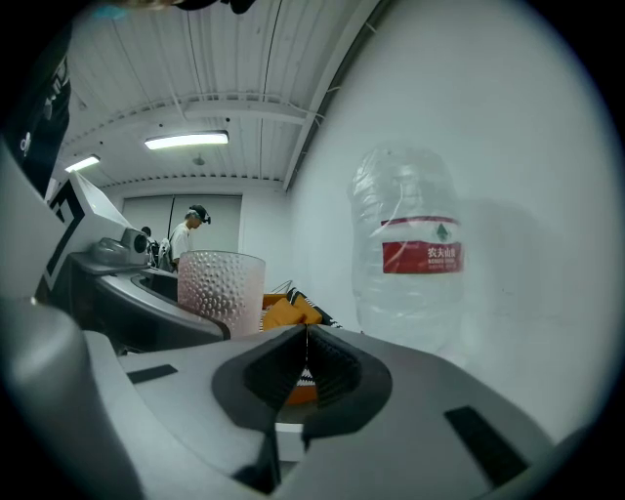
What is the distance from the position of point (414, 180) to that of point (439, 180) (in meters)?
0.057

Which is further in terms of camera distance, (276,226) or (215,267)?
(276,226)

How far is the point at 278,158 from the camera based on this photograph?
7.556 feet

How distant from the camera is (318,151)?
58.23 inches

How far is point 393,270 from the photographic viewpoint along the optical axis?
0.238 metres

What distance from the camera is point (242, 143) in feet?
6.062

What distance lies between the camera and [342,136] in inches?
38.75

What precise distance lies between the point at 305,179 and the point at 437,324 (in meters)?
2.084

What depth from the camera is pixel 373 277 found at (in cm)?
27.9

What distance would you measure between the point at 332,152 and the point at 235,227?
2514 millimetres

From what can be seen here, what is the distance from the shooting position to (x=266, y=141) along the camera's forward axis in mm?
1868

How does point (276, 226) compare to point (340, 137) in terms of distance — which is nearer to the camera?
point (340, 137)

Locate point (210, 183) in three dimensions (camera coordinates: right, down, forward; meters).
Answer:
(-2.192, -1.455, 2.672)

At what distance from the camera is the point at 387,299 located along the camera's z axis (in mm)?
249

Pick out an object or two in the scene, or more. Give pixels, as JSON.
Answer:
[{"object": "person", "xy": [183, 236]}]

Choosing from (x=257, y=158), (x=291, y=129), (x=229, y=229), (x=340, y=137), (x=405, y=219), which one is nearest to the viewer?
(x=405, y=219)

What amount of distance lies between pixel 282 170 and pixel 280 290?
2.304 metres

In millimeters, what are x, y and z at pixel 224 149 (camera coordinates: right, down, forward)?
(-1428, -1639, 1928)
